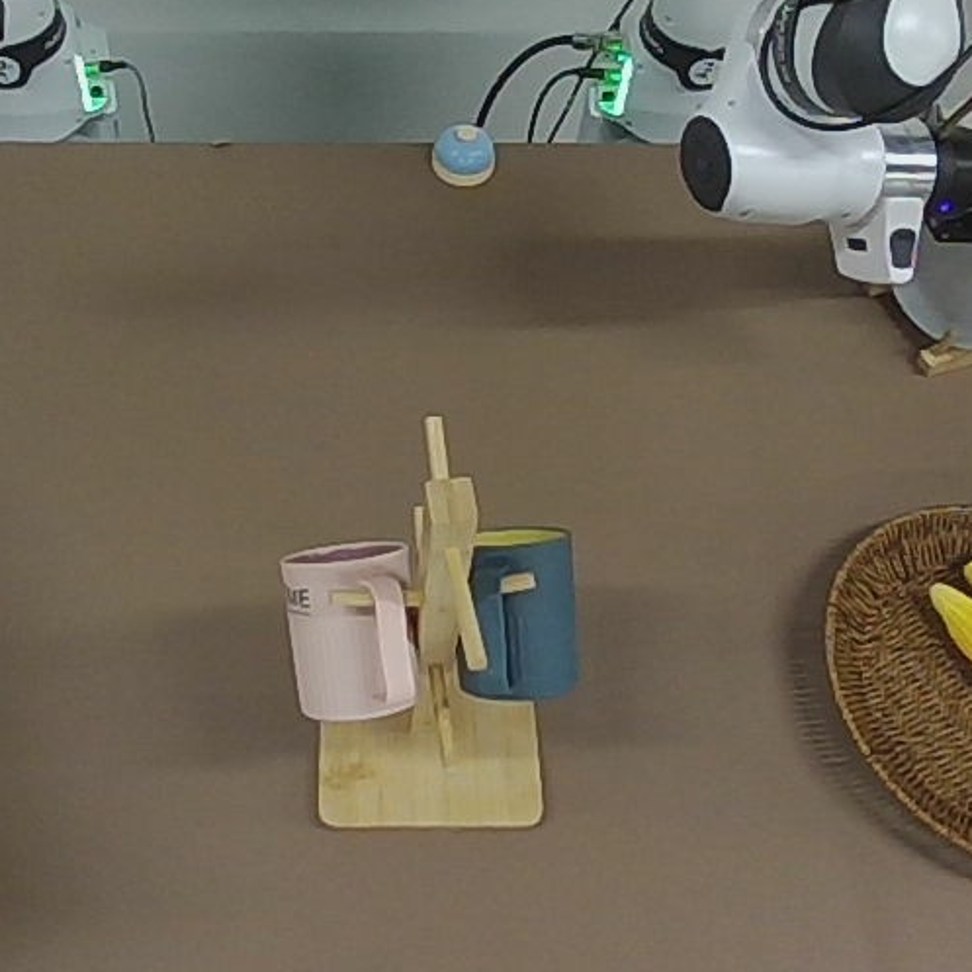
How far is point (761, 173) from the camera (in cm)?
86.3
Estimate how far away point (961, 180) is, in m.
0.92
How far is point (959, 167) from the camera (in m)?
0.92
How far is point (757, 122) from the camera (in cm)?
86.8
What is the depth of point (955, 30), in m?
0.79
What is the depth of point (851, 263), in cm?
95.9
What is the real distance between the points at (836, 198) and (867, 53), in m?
0.14
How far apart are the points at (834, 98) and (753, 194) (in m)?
0.09
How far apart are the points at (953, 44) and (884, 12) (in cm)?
5.6
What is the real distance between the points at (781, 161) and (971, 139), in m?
0.18
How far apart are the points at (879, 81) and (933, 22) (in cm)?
4.9
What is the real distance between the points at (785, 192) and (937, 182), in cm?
14.2
